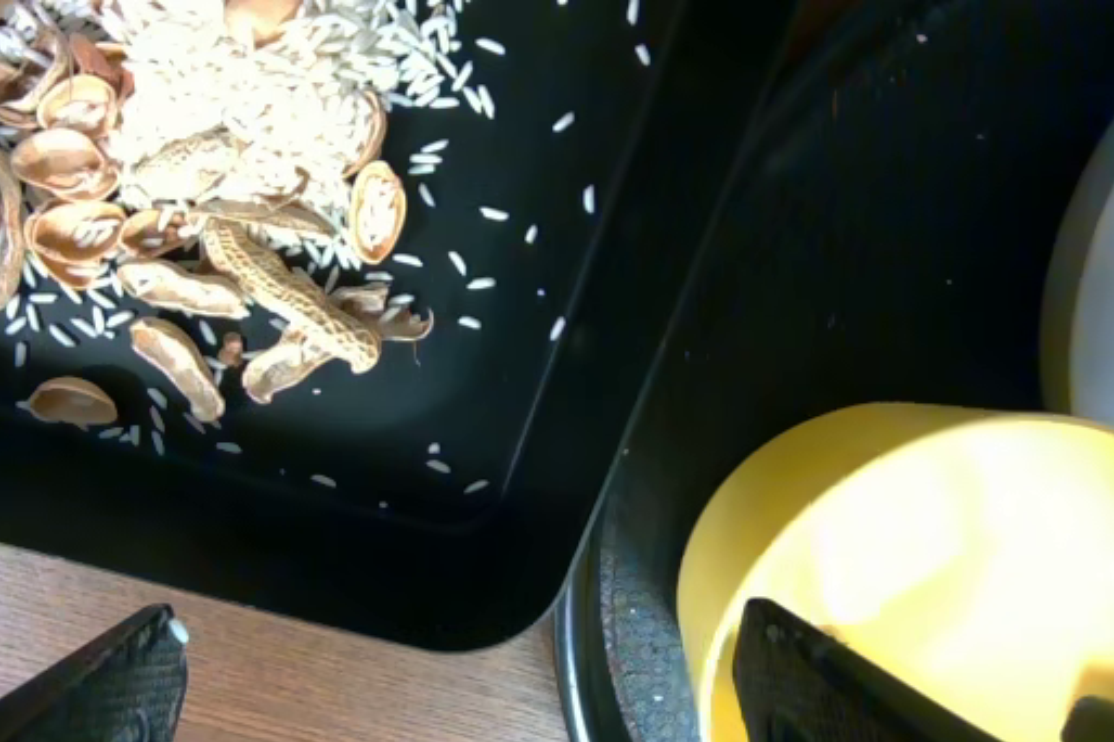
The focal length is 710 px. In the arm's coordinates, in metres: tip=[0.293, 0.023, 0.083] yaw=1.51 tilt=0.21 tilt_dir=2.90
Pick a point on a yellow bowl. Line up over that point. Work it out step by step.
Yellow bowl: pixel (943, 528)
Where the gripper would land: (447, 437)
Error right in the image ~ 0.133 m
Error up in the image ~ -0.024 m
Image right, in the arm's axes = (cos(yaw), sin(yaw)) = (cos(1.51), sin(1.51)) = (0.061, 0.998)
Image up, in the arm's axes = (-sin(yaw), cos(yaw)) = (-0.998, 0.061)
Move = error right * image right + error up * image up = 0.133 * (0.061, 0.998) + (-0.024) * (-0.998, 0.061) = (0.032, 0.131) m
Target = tip + move = (0.293, 0.023) + (0.032, 0.131) = (0.325, 0.154) m
Distance to move = sqrt(0.032**2 + 0.131**2) = 0.135 m
Lined up already (within 0.02 m)? 0.135 >= 0.02, so no
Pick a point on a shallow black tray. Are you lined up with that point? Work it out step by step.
Shallow black tray: pixel (432, 571)
Where the gripper would land: (447, 437)
Error right in the image ~ -0.004 m
Error up in the image ~ -0.031 m
Image right, in the arm's axes = (cos(yaw), sin(yaw)) = (cos(1.51), sin(1.51)) = (0.061, 0.998)
Image up, in the arm's axes = (-sin(yaw), cos(yaw)) = (-0.998, 0.061)
Move = error right * image right + error up * image up = -0.004 * (0.061, 0.998) + (-0.031) * (-0.998, 0.061) = (0.031, -0.006) m
Target = tip + move = (0.293, 0.023) + (0.031, -0.006) = (0.324, 0.017) m
Distance to move = sqrt(0.031**2 + (-0.006)**2) = 0.032 m
Lined up (within 0.02 m)? 0.032 >= 0.02, so no
